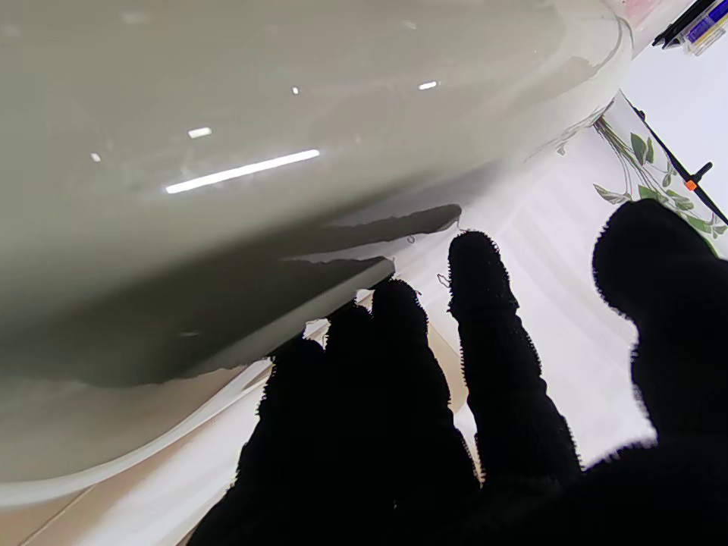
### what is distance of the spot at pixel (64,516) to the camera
I'd estimate 34.4 cm.

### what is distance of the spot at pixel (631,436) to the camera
I'd estimate 54.3 cm.

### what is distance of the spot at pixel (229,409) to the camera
I'd estimate 40.5 cm.

